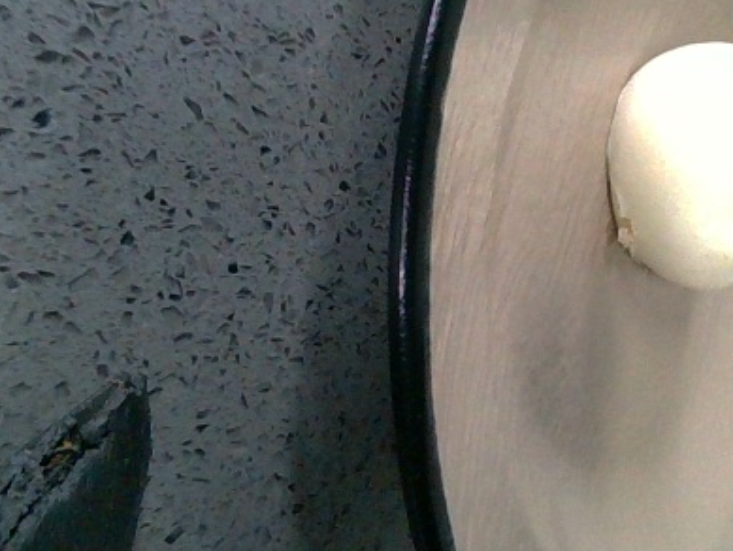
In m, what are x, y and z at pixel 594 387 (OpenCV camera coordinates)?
(0.054, 0.027, 0.179)

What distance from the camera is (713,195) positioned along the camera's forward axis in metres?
0.153

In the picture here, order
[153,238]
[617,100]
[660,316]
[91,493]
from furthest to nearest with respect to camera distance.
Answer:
1. [660,316]
2. [617,100]
3. [153,238]
4. [91,493]

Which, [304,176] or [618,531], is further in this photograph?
[618,531]

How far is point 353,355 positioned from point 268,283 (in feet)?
0.087

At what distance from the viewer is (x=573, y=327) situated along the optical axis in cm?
17.1

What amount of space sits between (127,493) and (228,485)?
4.3cm

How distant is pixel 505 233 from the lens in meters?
0.147

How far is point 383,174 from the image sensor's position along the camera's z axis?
154 millimetres

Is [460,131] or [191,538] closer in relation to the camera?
[460,131]

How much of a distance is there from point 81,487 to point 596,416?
0.131m

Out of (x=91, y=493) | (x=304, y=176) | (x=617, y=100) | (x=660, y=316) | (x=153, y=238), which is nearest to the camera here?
(x=91, y=493)

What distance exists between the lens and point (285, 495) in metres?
0.144

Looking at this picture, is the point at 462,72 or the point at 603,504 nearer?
the point at 462,72

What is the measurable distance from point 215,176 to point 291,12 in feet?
0.111

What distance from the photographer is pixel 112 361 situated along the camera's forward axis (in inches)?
4.59

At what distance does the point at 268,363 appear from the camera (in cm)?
13.8

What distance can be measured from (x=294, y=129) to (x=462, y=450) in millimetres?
66

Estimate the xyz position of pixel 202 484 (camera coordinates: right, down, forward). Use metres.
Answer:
(-0.028, 0.035, 0.131)

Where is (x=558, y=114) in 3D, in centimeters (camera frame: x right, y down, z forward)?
(4.1, -3.4, 15.8)

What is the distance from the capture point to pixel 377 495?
161mm

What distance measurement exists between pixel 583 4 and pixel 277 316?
92mm

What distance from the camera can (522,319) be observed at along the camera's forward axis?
0.155m
